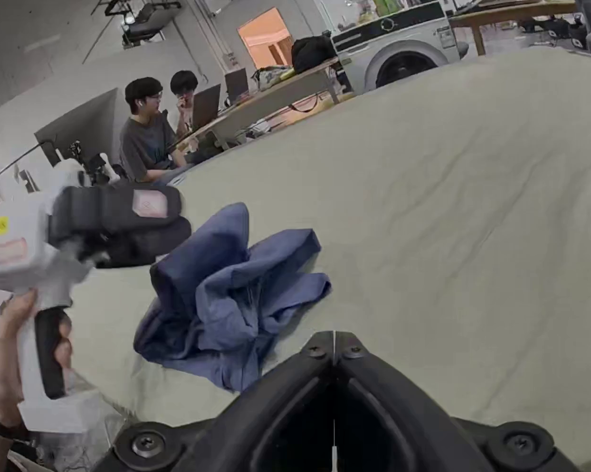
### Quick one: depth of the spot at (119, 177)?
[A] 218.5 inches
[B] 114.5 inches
B

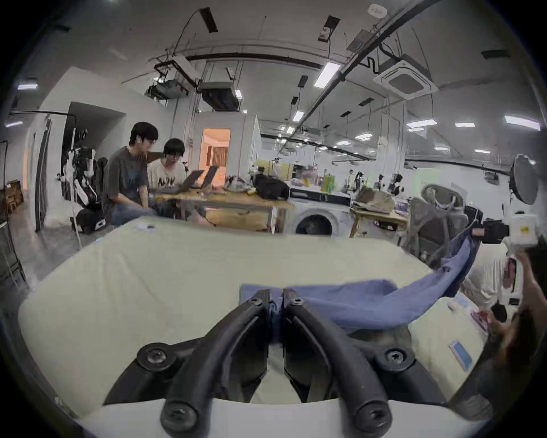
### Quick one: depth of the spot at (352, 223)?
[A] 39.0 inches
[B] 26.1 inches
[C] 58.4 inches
C

